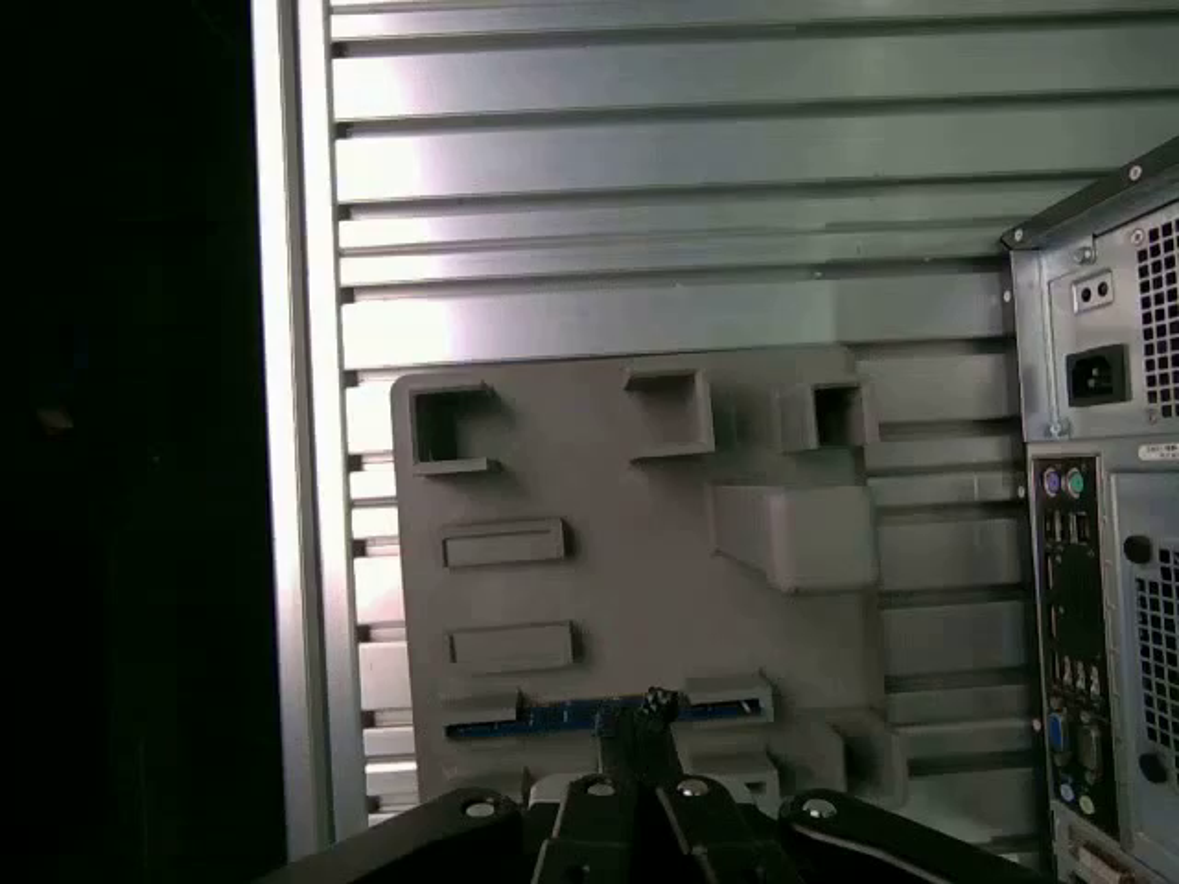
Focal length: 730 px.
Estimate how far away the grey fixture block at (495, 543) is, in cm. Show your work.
Physical size ≈ 5.9 cm
Edges: (442, 548), (565, 537)
Size in pixels = √((565 − 442)² + (548 − 537)²) = 123 px
Distance = focal length × physical size ÷ size in pixels = 730 × 5.9 ÷ 123 = 35.0 cm
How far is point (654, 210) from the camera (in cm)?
37.7
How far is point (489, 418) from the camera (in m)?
0.35
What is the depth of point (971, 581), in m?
0.36
